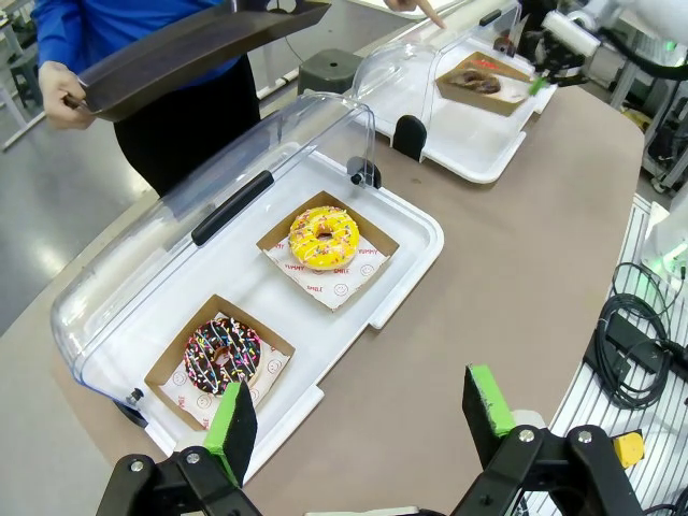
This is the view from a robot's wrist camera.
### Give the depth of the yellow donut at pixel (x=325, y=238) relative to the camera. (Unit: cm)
approximately 51.5 cm

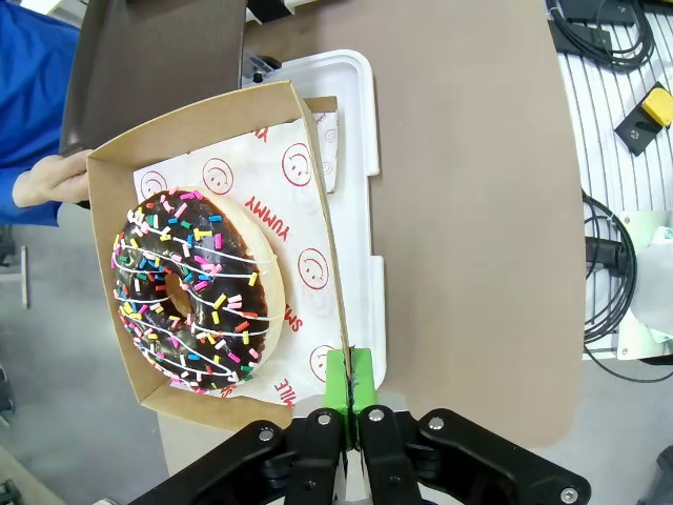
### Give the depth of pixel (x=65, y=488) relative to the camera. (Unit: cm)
approximately 225.6 cm

